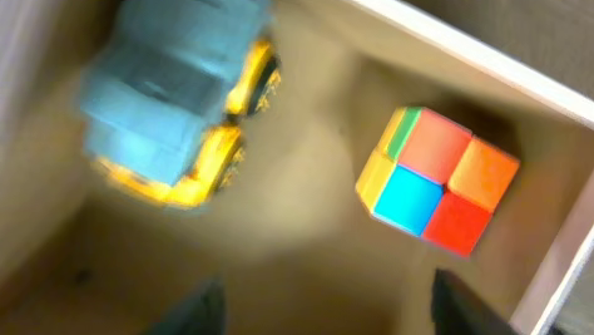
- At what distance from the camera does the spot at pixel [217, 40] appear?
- Estimated at 5.9 inches.
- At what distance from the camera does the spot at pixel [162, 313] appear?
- Estimated at 9.3 inches.
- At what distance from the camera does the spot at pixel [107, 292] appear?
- Estimated at 9.2 inches.
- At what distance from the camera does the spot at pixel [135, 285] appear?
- Estimated at 9.2 inches.
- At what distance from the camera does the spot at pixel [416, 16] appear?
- Estimated at 4.7 inches.
